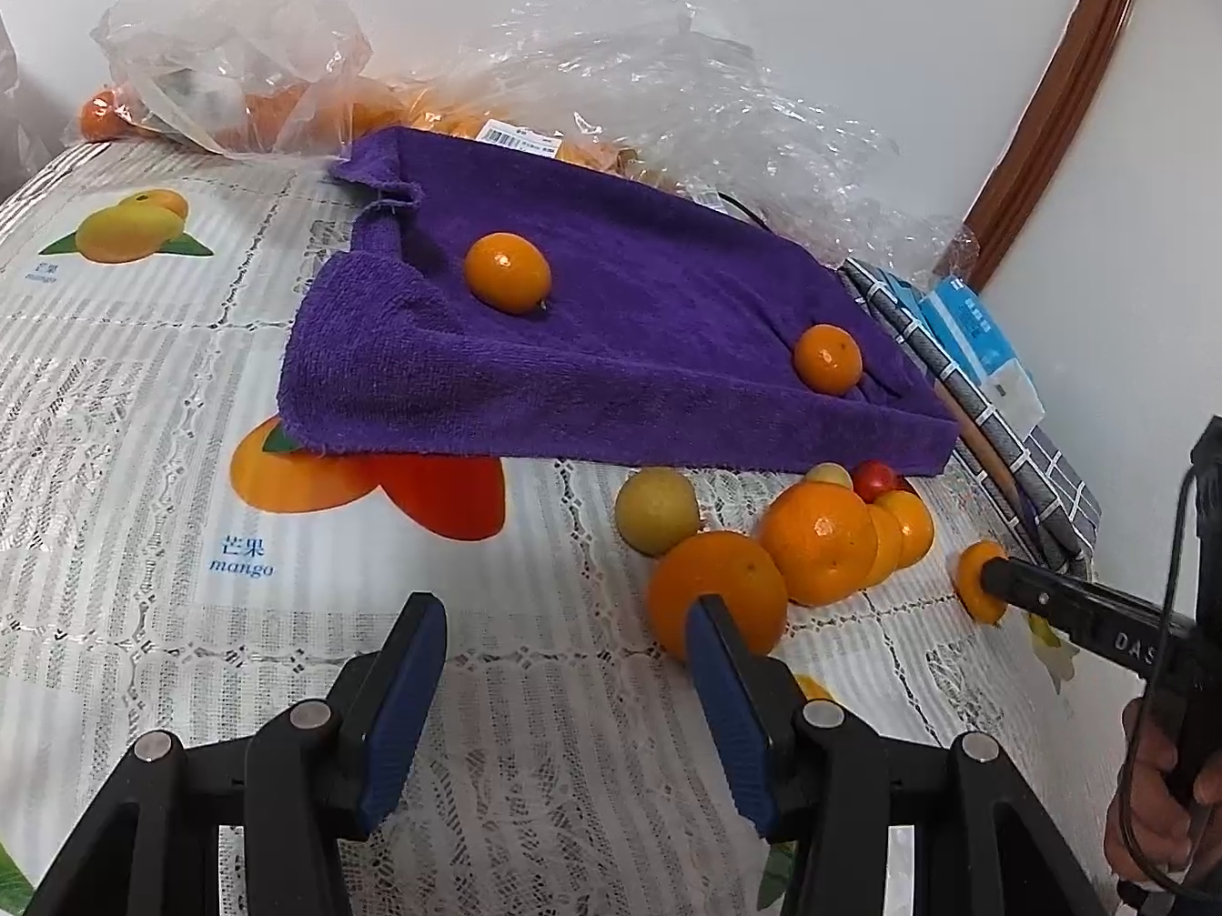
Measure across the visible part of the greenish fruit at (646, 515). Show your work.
Physical span ≈ 2.7 cm
Opposite edges: (619, 535), (692, 484)
Span in pixels = √((692 − 619)² + (535 − 484)²) = 89 px
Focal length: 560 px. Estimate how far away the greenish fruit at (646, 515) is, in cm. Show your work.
Depth = focal length × physical span / span in pixels = 560 × 2.7 / 89 = 17.0 cm
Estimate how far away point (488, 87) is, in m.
0.35
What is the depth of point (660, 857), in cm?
10.7
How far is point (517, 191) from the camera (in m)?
0.30
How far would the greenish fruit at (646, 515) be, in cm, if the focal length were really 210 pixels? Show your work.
Depth = focal length × physical span / span in pixels = 210 × 2.7 / 89 = 6.4 cm
